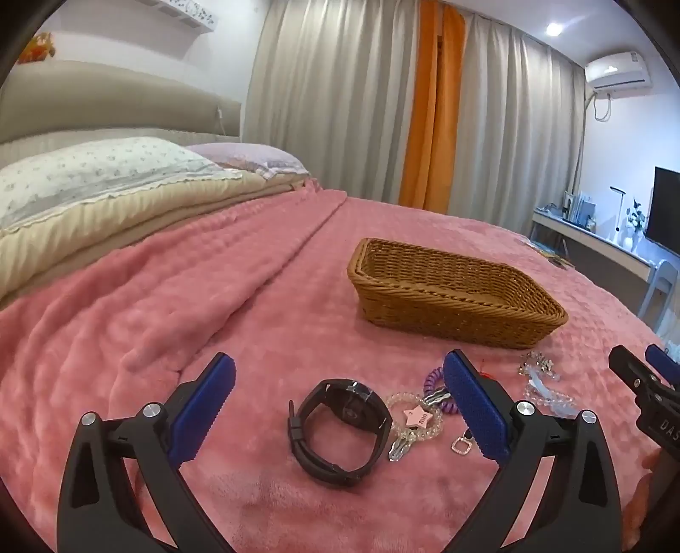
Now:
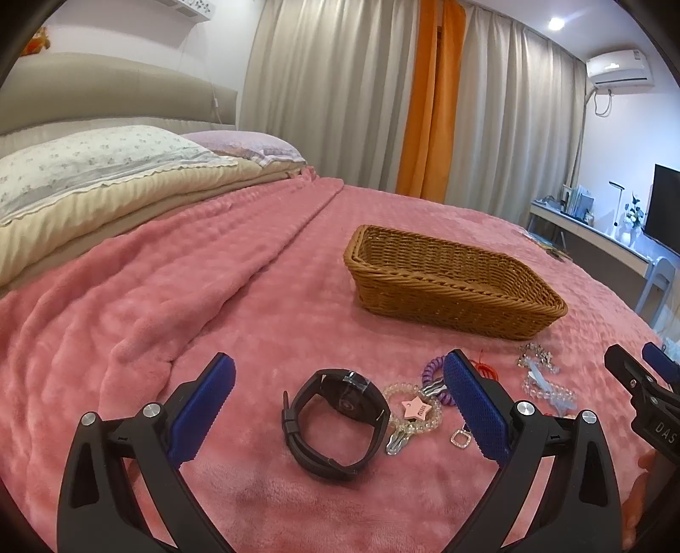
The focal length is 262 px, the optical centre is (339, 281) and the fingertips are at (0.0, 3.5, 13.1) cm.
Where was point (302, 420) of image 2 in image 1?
[307, 427]
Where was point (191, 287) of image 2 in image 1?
[198, 298]
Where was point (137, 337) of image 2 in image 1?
[145, 347]
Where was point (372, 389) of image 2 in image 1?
[375, 398]
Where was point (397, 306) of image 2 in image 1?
[400, 318]
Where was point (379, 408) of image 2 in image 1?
[382, 416]
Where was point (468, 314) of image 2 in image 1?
[469, 324]
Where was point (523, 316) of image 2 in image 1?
[524, 325]
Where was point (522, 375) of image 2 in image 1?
[522, 384]
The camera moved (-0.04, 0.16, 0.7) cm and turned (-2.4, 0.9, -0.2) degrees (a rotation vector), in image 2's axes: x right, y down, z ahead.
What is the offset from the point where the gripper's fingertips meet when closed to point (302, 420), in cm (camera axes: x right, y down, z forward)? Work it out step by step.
Match in image 1: (307, 427)
Lens distortion: too large to triangulate
Estimated depth ~ 15.7 cm
Right of the camera ~ -2.5 cm
Down from the camera ~ 9.2 cm
From the fingertips = (right, down, depth) - fingertips = (-2.5, 9.2, 15.7) - (0.0, 3.5, 13.1) = (-2.5, 5.7, 2.6) cm
Between the fingers? no
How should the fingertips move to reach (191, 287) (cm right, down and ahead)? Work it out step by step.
Match in image 1: (198, 298)
Lens distortion: too large to triangulate
Estimated depth ~ 25.5 cm
Right of the camera ~ -16.3 cm
Down from the camera ~ 0.6 cm
From the fingertips = (right, down, depth) - fingertips = (-16.3, 0.6, 25.5) - (0.0, 3.5, 13.1) = (-16.3, -2.9, 12.4) cm
Between the fingers? no
